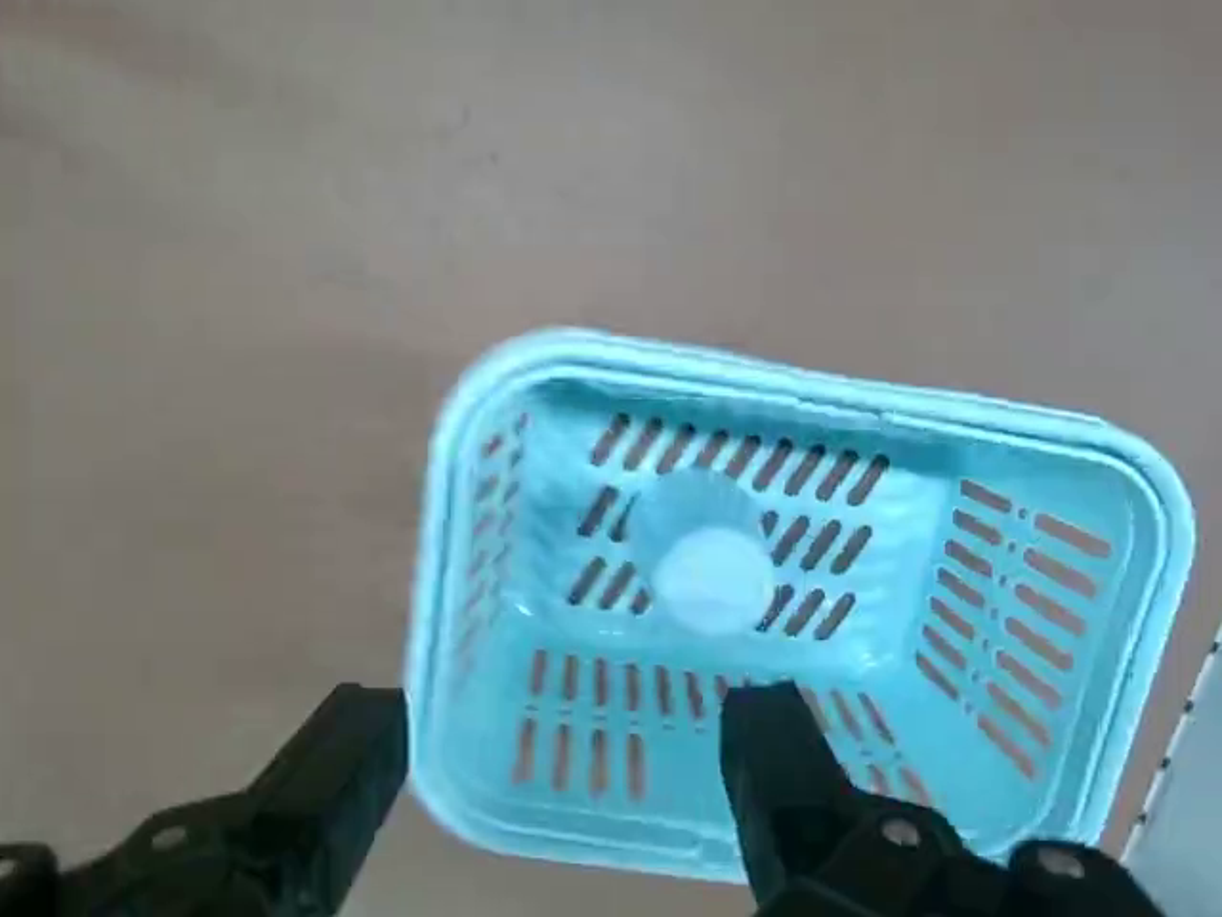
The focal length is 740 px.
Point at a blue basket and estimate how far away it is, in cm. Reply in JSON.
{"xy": [802, 396], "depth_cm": 25.3}
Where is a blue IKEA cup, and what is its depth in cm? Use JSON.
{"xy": [711, 566], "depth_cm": 33.0}
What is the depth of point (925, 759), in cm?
36.9
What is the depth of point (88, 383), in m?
0.396
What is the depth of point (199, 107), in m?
0.369
